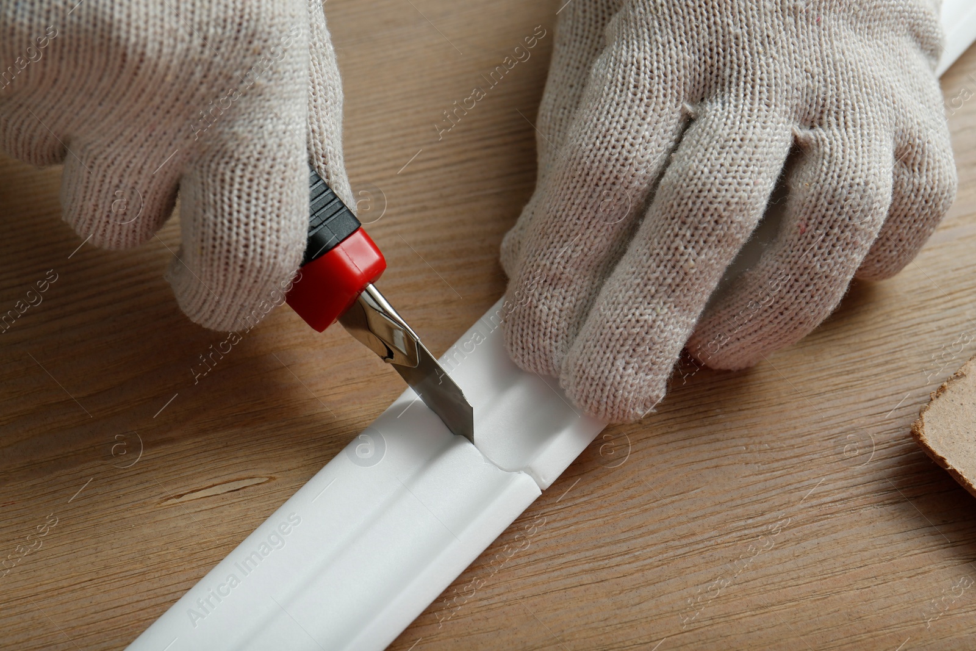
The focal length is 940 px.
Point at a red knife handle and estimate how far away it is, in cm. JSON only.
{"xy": [332, 260], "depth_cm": 19.7}
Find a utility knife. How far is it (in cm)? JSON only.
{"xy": [365, 304], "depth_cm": 20.3}
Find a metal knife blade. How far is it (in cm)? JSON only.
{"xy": [409, 358], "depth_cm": 21.1}
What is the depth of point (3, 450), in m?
0.223
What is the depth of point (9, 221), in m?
0.245
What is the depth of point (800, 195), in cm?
21.5
